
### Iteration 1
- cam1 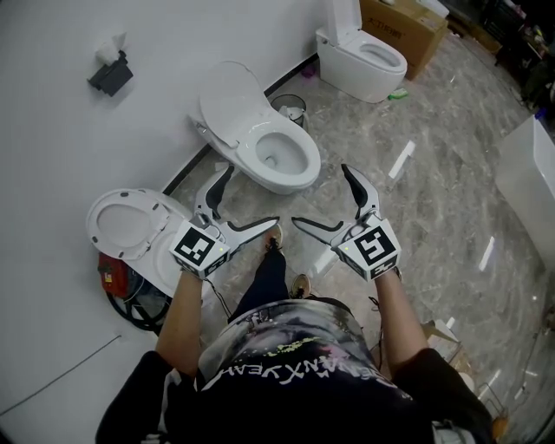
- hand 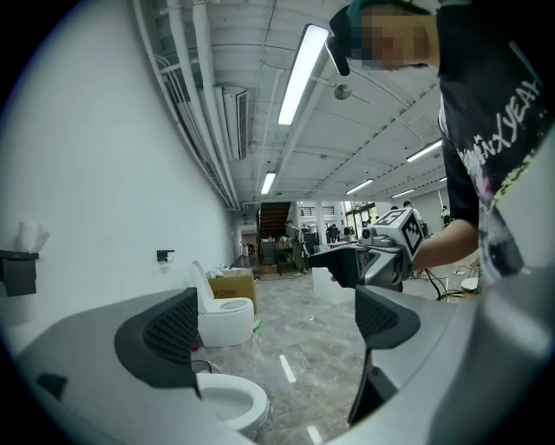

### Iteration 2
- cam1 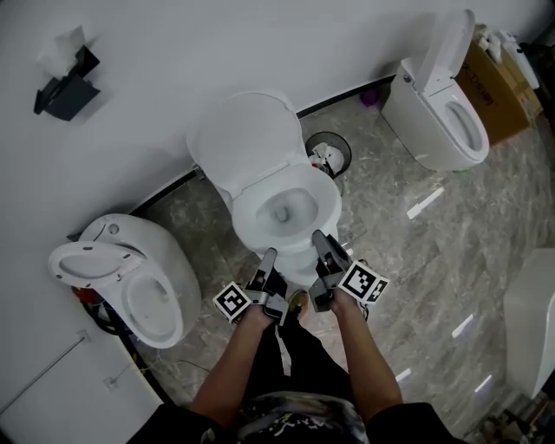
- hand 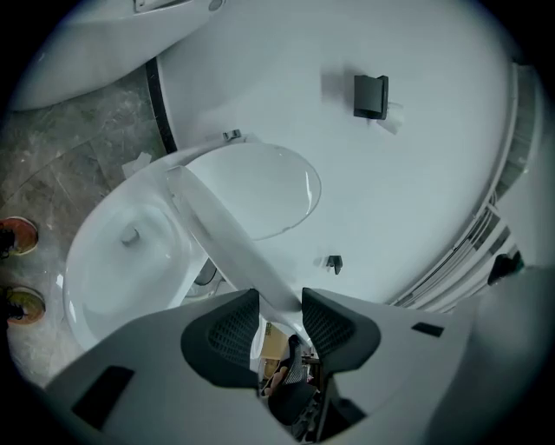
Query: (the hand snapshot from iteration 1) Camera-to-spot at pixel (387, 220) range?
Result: 0.19 meters
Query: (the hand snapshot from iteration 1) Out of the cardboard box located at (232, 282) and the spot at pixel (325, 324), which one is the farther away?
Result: the cardboard box located at (232, 282)
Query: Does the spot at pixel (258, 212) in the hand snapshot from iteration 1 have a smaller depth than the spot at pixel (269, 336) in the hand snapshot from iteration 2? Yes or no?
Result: no
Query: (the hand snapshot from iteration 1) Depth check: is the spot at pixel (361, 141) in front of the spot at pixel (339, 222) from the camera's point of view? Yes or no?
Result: yes
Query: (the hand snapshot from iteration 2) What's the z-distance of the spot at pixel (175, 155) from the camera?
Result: 0.29 meters
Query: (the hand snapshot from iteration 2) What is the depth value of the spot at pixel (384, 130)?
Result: 0.44 meters
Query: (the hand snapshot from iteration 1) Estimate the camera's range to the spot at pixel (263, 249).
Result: 4.77 meters
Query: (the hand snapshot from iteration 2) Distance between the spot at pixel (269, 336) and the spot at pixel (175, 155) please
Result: 1.82 meters
